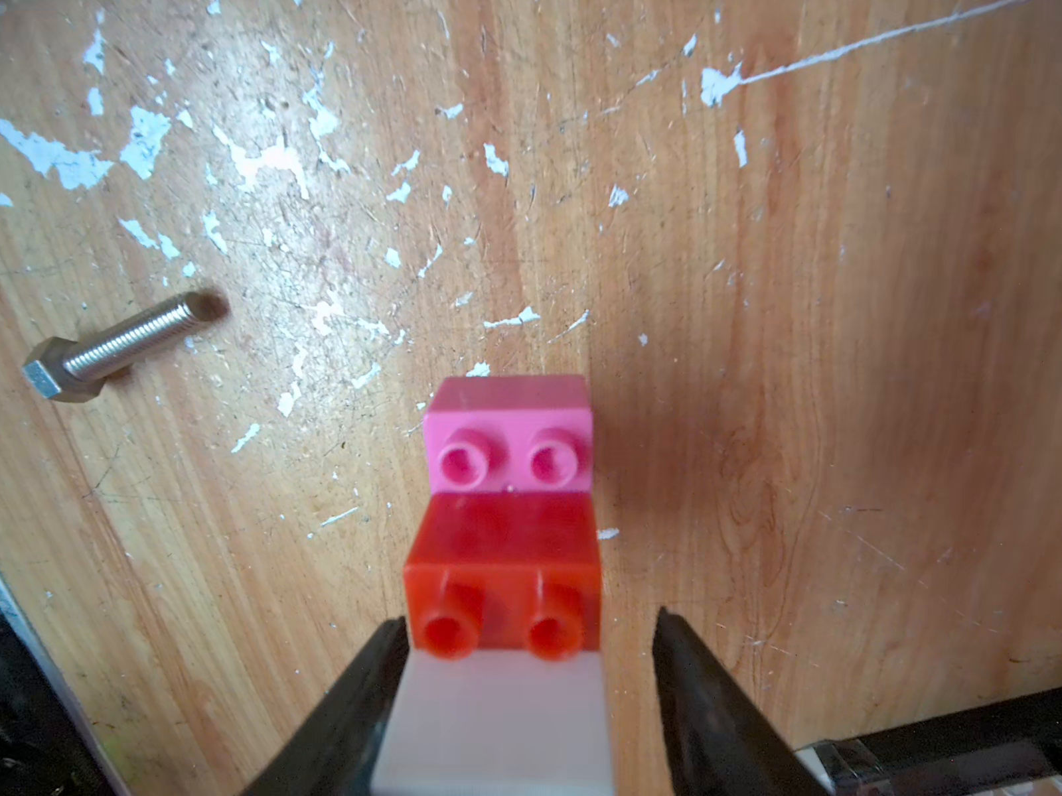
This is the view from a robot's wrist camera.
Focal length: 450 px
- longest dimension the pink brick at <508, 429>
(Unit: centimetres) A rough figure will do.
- Approx. 3 centimetres
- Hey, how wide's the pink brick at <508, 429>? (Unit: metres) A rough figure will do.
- Approx. 0.02 metres
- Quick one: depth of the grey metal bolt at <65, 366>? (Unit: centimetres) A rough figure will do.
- Approx. 17 centimetres
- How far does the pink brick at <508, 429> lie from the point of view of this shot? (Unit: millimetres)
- Approx. 84 millimetres
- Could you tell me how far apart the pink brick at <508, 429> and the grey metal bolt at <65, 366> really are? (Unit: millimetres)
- Approx. 192 millimetres
